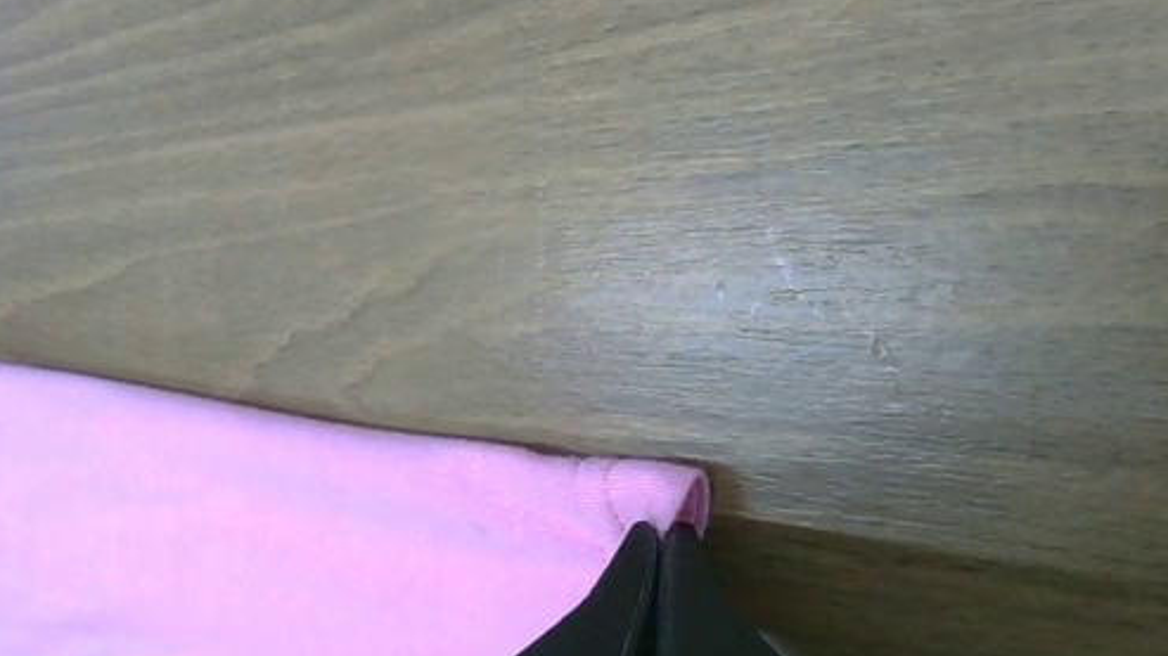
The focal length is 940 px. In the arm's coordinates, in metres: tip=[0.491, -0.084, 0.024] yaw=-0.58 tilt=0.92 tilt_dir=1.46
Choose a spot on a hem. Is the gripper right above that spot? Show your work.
Hem: pixel (292, 536)
Where the gripper would land: (687, 537)
Error right in the picture ≈ -0.109 m
Error up in the picture ≈ -0.010 m
Picture right, in the arm's axes = (cos(yaw), sin(yaw)) = (cos(-0.58), sin(-0.58)) = (0.836, -0.548)
Picture up, in the arm's axes = (-sin(yaw), cos(yaw)) = (0.548, 0.836)
Move = error right × picture right + error up × picture up = -0.109 × (0.836, -0.548) + (-0.010) × (0.548, 0.836) = (-0.097, 0.051) m
Target = tip + move = (0.491, -0.084) + (-0.097, 0.051) = (0.394, -0.033) m
Length of the move = √((-0.097)² + 0.051²) = 0.110 m
Lined up (within 0.02 m)? 0.110 ≥ 0.02, so no
